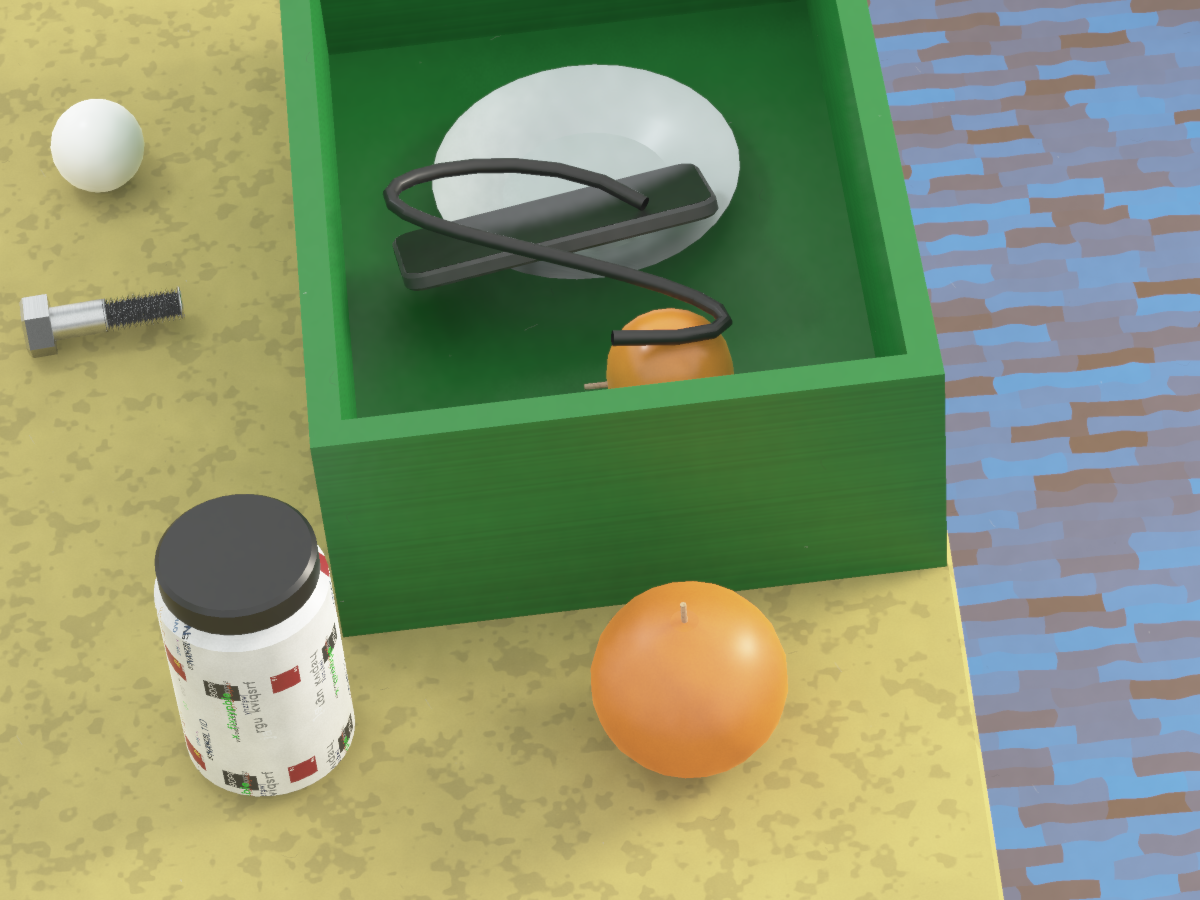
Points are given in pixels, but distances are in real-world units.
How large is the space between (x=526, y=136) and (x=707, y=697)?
0.398 meters

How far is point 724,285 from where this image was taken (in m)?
1.947

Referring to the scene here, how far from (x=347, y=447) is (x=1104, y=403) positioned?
48.52 inches

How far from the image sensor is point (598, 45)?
2.062 meters

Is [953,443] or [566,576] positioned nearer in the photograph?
[566,576]

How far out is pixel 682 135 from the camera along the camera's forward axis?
2000 mm

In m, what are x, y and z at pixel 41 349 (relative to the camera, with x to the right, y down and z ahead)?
(-0.253, -0.046, 1.937)

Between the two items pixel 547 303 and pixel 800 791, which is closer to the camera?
pixel 800 791

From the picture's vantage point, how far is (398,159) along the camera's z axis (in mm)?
2018

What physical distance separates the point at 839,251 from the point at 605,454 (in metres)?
0.246

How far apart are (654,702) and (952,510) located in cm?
114.2

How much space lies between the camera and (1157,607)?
2.764m

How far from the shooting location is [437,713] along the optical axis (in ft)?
5.883

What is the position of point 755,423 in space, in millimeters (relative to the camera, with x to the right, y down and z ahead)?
(64, -11, 1751)

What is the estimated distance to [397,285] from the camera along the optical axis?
1.961 meters

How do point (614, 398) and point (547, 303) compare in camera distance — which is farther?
point (547, 303)

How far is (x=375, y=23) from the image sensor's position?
2.059m

